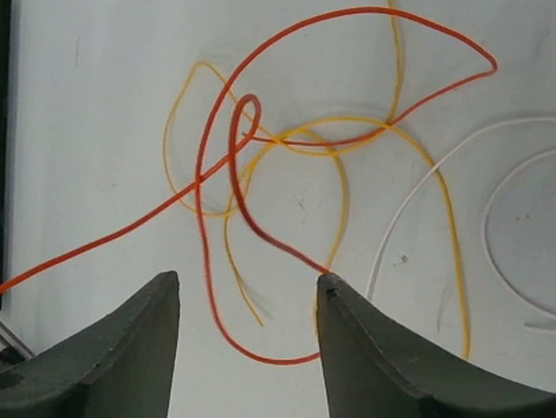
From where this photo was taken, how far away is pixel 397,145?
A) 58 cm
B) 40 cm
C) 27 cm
C
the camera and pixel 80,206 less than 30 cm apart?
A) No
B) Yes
A
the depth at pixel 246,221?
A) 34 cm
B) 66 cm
A
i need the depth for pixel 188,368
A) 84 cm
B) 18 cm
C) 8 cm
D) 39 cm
D
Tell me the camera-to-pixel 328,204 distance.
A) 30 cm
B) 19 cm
A
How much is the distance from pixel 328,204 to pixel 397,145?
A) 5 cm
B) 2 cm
A
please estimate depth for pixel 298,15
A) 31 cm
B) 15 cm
A
